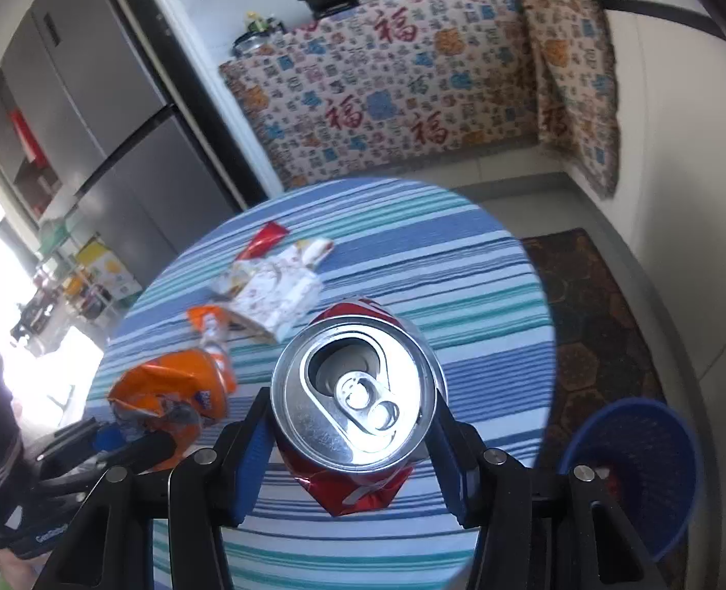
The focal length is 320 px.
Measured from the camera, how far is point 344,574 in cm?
13.8

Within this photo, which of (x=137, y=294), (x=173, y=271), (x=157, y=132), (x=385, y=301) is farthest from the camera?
(x=137, y=294)

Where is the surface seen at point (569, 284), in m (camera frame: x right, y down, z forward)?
(0.565, -0.036, 0.732)

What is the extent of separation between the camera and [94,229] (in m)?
1.158

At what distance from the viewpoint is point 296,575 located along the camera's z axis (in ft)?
0.464

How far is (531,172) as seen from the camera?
0.937m

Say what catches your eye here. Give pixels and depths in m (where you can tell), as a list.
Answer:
- grey fridge [109,143]: 0.845 m
- dark rug [602,323]: 0.621 m
- blue mesh basket [637,466]
- crushed red cola can [355,385]: 0.101 m

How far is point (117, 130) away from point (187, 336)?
1.085 meters

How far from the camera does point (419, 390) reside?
9.9 cm

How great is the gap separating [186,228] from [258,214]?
0.828 metres

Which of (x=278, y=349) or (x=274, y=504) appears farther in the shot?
(x=278, y=349)

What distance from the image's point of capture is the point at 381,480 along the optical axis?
3.79 inches

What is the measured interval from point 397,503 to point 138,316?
0.515 m

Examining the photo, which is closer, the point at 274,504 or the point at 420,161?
the point at 274,504

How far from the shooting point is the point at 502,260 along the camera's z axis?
0.282 m

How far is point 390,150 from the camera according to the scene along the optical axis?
939 mm

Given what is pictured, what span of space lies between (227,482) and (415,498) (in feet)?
0.474

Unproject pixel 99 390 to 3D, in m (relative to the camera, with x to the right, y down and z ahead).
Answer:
(-0.409, 0.142, 0.349)
